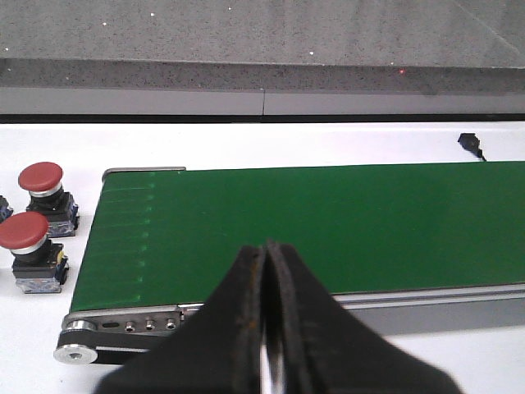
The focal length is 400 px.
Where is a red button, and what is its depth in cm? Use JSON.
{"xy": [41, 176], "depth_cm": 37.4}
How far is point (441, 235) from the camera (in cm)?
35.8
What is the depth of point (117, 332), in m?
0.28
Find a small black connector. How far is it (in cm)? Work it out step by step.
Pixel: (469, 141)
Edge pixels: (461, 133), (483, 155)
Apparent size = √((483 - 461)² + (155 - 133)²) = 31 px
Real size ≈ 4.4 cm
Distance from the camera = focal length × real size / apparent size = 400 × 4.4 / 31 = 56.8 cm
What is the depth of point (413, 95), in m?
0.60
